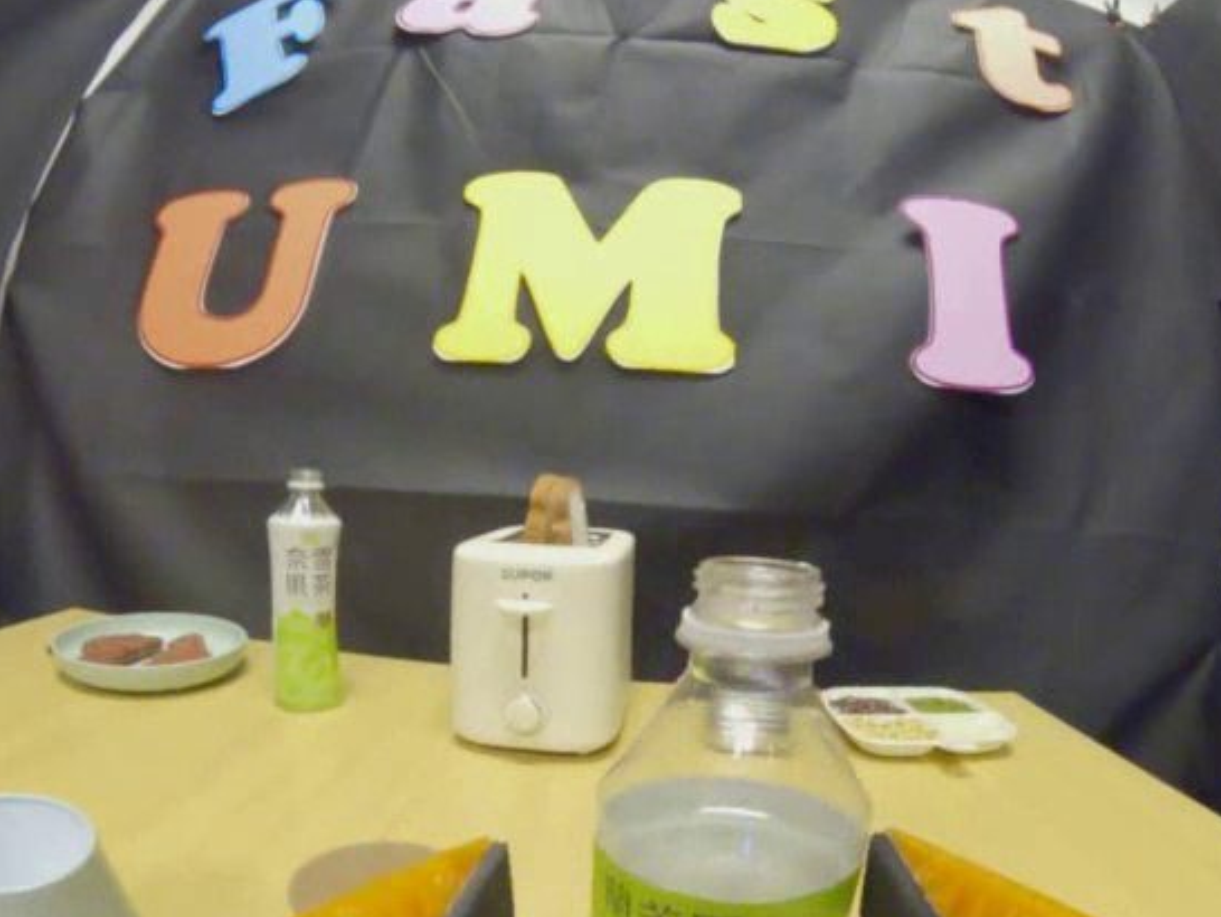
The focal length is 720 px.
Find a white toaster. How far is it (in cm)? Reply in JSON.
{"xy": [544, 609], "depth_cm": 45.1}
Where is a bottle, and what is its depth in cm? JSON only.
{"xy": [732, 799], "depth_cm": 13.2}
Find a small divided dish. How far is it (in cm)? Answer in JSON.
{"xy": [902, 721], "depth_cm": 55.6}
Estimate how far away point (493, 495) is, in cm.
74.1
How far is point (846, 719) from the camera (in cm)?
55.8
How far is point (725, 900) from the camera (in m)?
0.12
